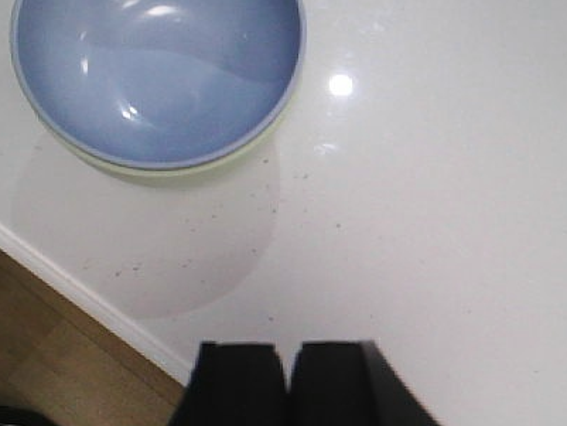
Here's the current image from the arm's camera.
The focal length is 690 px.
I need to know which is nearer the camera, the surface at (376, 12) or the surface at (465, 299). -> surface at (465, 299)
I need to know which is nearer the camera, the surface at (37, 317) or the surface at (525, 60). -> surface at (525, 60)
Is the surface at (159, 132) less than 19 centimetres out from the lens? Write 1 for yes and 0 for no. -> 0
